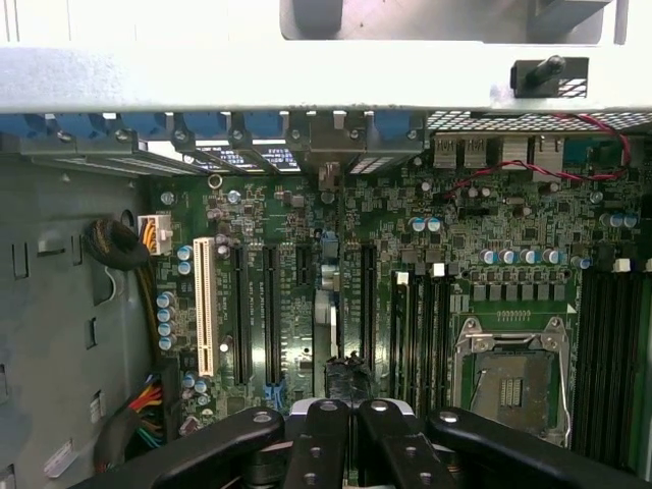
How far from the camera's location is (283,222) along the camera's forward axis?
0.25m

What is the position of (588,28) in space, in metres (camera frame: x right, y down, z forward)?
(0.169, -0.142, 0.255)

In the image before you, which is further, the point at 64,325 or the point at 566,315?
the point at 566,315

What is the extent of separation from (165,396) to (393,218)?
0.578ft

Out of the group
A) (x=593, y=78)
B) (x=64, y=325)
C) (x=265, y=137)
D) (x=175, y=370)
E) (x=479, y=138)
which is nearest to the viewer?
(x=593, y=78)

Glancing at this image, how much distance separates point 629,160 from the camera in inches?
8.95

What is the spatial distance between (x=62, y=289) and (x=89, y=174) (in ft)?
0.19

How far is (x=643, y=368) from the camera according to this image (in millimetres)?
265

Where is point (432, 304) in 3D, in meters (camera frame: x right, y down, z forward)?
(0.069, 0.035, 0.256)

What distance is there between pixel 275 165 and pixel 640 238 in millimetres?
237

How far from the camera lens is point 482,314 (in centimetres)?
25.9

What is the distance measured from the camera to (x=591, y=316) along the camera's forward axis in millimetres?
258

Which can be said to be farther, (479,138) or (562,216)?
(562,216)

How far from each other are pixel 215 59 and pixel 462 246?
0.20 meters

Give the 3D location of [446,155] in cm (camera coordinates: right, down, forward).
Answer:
(7.1, -5.5, 23.4)

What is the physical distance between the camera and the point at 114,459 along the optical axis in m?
0.20

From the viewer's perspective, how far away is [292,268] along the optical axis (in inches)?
10.02

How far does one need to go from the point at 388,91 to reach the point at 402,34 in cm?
18.6

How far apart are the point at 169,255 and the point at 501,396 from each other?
0.771 ft

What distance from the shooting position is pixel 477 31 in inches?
10.02

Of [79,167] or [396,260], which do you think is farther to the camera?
[396,260]

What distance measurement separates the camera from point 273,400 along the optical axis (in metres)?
0.26

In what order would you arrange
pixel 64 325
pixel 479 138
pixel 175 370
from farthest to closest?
pixel 175 370 → pixel 479 138 → pixel 64 325
